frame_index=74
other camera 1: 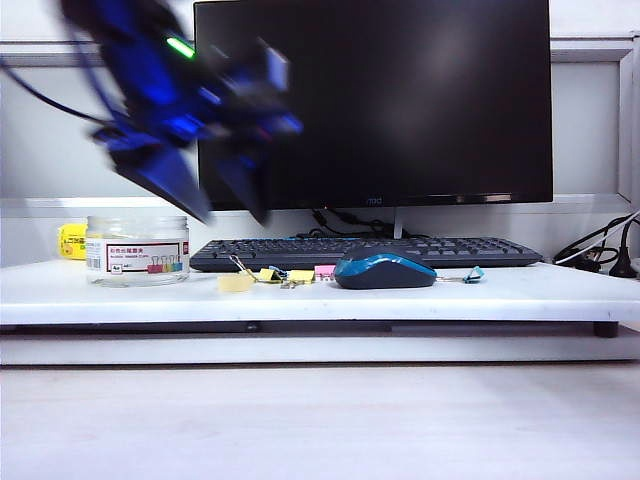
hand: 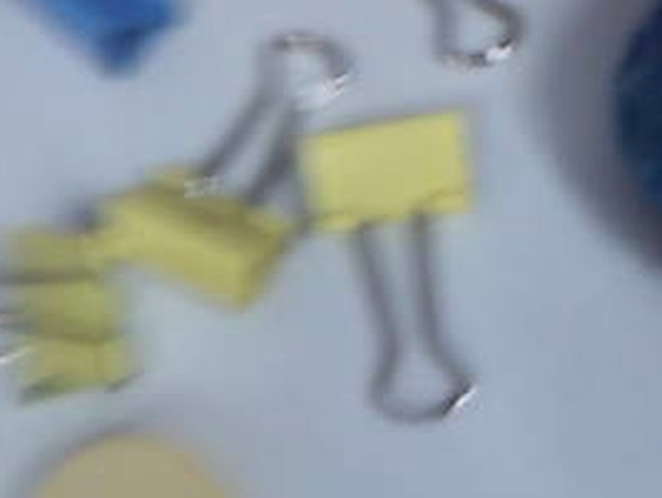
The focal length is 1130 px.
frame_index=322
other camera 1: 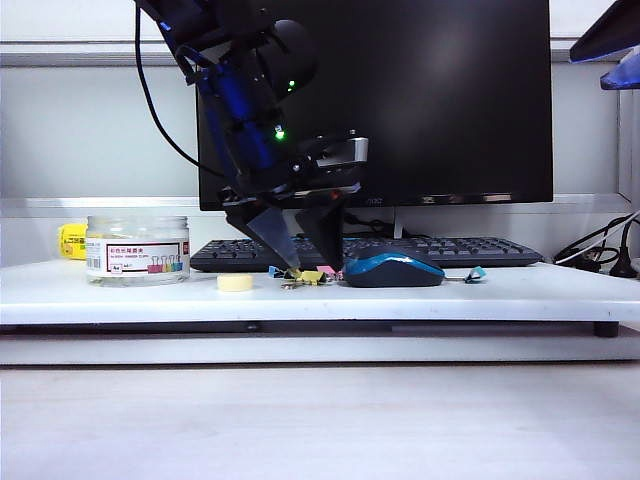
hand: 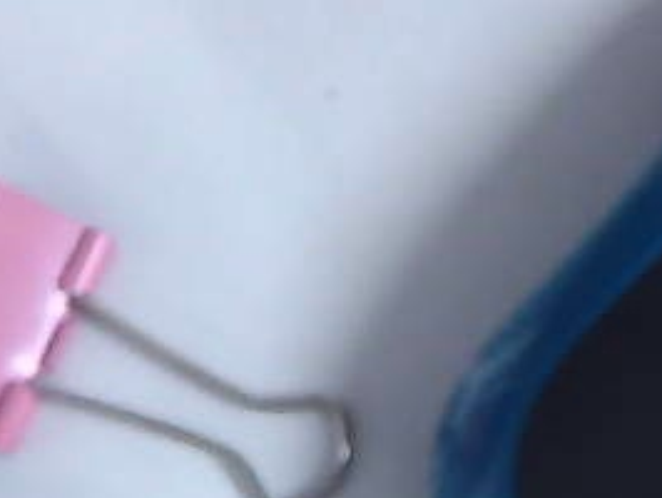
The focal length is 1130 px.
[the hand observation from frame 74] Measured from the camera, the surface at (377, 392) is 7.0 in away.
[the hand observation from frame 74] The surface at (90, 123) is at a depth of 8.0 in.
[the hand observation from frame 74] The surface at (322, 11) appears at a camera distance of 8.2 in.
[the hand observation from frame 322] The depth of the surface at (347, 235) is 4.9 in.
